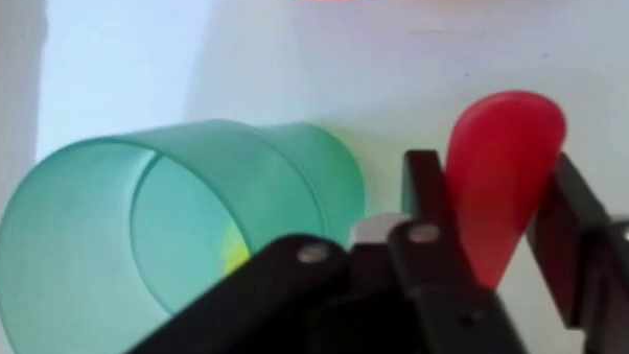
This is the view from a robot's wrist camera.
What's the additional depth of point (6,223) compared with point (516,341)?
1: 20.5 inches
2: 5.1 inches
3: 10.2 inches
4: 2.6 inches
Answer:
2
What's the camera's distance to point (611,275)?
1: 2.6 inches
2: 0.8 inches
3: 1.5 inches
4: 4.7 inches
Answer:
4
In this picture, how far from the camera is point (287,131)?
1: 12.1 inches
2: 22.8 inches
3: 6.5 inches
Answer:
1
Out of point (554,33) and point (50,233), which one is the farther away?
1: point (50,233)
2: point (554,33)
Answer:
2
How far is point (448,290) from where the picture was taken?
1: 2.8 inches
2: 8.8 inches
3: 4.1 inches
4: 6.0 inches
Answer:
3
